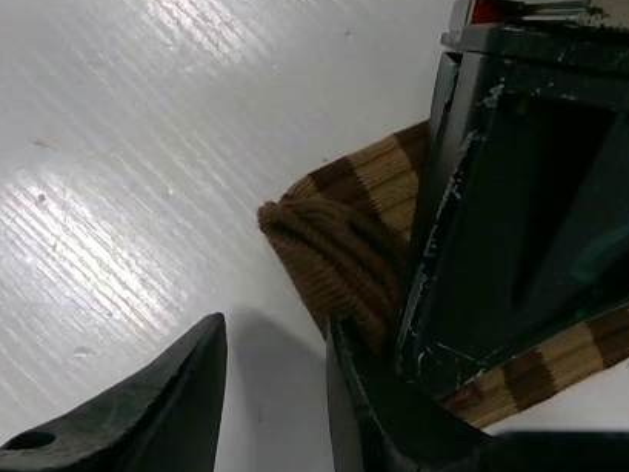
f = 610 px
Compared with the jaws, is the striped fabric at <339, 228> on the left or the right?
right
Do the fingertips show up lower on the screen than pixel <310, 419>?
no
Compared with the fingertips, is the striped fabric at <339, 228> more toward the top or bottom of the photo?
top
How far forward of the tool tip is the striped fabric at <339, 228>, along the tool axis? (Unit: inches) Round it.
1
